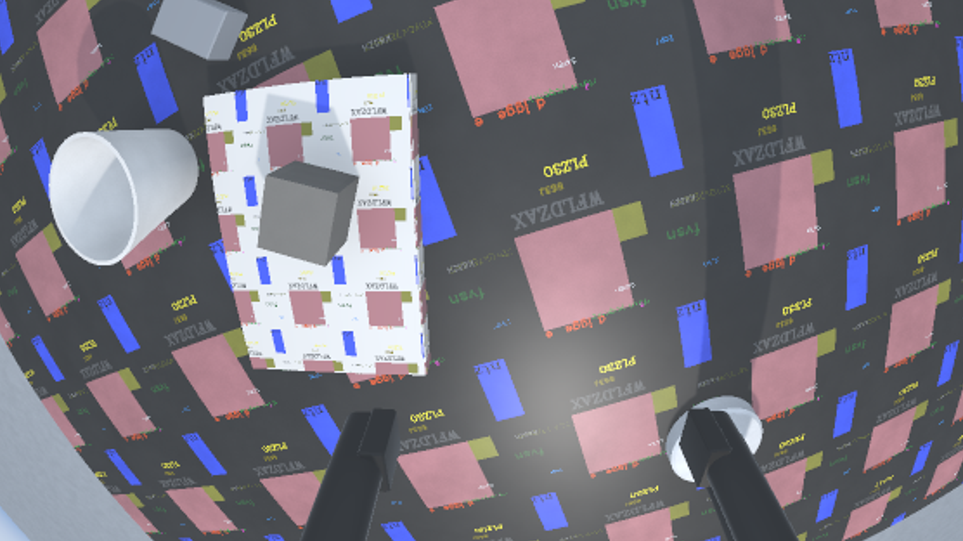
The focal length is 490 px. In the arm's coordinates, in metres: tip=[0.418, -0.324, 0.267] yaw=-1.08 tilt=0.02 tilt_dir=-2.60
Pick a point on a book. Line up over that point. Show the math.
Book: pixel (383, 233)
Going straight down, the gripper lands at: (515, 199)
Offset right in the picture ≈ -0.083 m
Offset up in the picture ≈ -0.016 m
Picture right, in the arm's axes = (cos(yaw), sin(yaw)) = (cos(-1.08), sin(-1.08)) = (0.471, -0.882)
Picture up, in the arm's axes = (-sin(yaw), cos(yaw)) = (0.882, 0.471)
Move = offset right × picture right + offset up × picture up = -0.083 × (0.471, -0.882) + (-0.016) × (0.882, 0.471) = (-0.053, 0.066) m
Goal = tip + move = (0.418, -0.324) + (-0.053, 0.066) = (0.365, -0.258) m
Distance to move = √((-0.053)² + 0.066²) = 0.085 m
Lined up to begin with (within 0.02 m)? 0.085 ≥ 0.02, so no
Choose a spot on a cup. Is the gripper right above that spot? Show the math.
Cup: pixel (106, 191)
Going straight down, the gripper lands at: (515, 199)
Offset right in the picture ≈ -0.291 m
Offset up in the picture ≈ 0.028 m
Picture right, in the arm's axes = (cos(yaw), sin(yaw)) = (cos(-1.08), sin(-1.08)) = (0.471, -0.882)
Picture up, in the arm's axes = (-sin(yaw), cos(yaw)) = (0.882, 0.471)
Move = offset right × picture right + offset up × picture up = -0.291 × (0.471, -0.882) + 0.028 × (0.882, 0.471) = (-0.112, 0.270) m
Goal = tip + move = (0.418, -0.324) + (-0.112, 0.270) = (0.306, -0.054) m
Distance to move = √((-0.112)² + 0.270²) = 0.292 m
Lined up (within 0.02 m)? 0.292 ≥ 0.02, so no
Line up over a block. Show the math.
Block: pixel (307, 212)
Going straight down, the gripper lands at: (515, 199)
Offset right in the picture ≈ -0.116 m
Offset up in the picture ≈ 0.011 m, after correcting for the viewing angle (in raw pixels, the point is below the landing spot)
Picture right, in the arm's axes = (cos(yaw), sin(yaw)) = (cos(-1.08), sin(-1.08)) = (0.471, -0.882)
Picture up, in the arm's axes = (-sin(yaw), cos(yaw)) = (0.882, 0.471)
Move = offset right × picture right + offset up × picture up = -0.116 × (0.471, -0.882) + 0.011 × (0.882, 0.471) = (-0.045, 0.107) m
Goal = tip + move = (0.418, -0.324) + (-0.045, 0.107) = (0.373, -0.217) m
Distance to move = √((-0.045)² + 0.107²) = 0.116 m
Lined up to begin with (within 0.02 m)? 0.116 ≥ 0.02, so no
